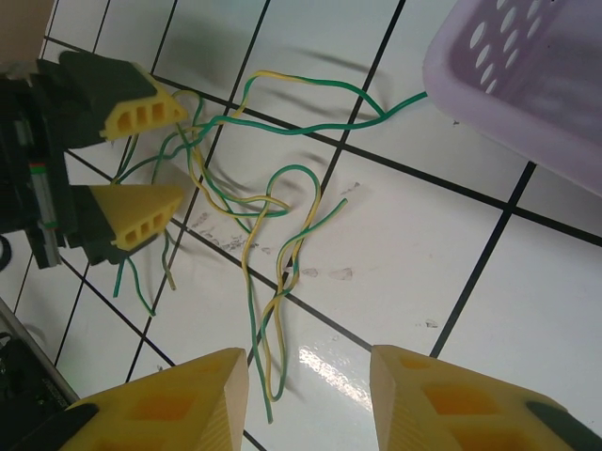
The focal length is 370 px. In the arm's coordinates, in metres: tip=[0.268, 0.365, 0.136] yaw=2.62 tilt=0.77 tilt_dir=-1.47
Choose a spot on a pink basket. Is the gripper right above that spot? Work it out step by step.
Pink basket: at (513, 66)
Spot straight below the gripper: (421, 318)
Gap right in the picture: about 0.053 m
Gap up in the picture: about 0.114 m
Picture right, in the arm's axes = (cos(yaw), sin(yaw)) = (cos(2.62), sin(2.62)) = (-0.867, 0.498)
Picture up, in the arm's axes = (-sin(yaw), cos(yaw)) = (-0.498, -0.867)
Move = gap right * picture right + gap up * picture up = 0.053 * (-0.867, 0.498) + 0.114 * (-0.498, -0.867) = (-0.103, -0.072) m
Target = tip + move = (0.268, 0.365) + (-0.103, -0.072) = (0.165, 0.293) m
Length of the move = sqrt((-0.103)^2 + (-0.072)^2) = 0.126 m
Lined up (within 0.02 m)? 0.126 >= 0.02, so no
